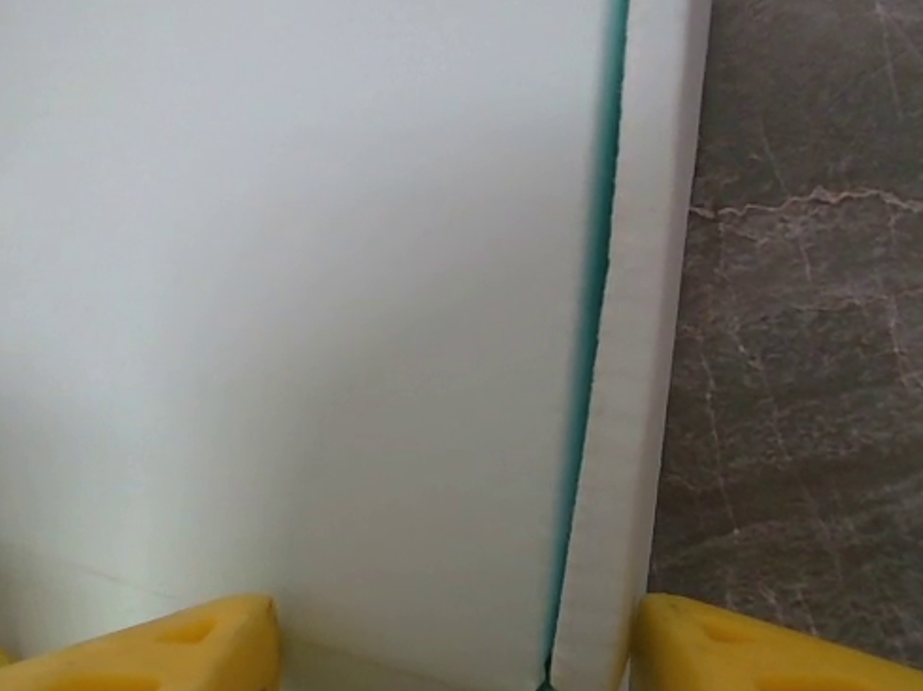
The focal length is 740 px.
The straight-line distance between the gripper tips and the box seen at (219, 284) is 56 millimeters.
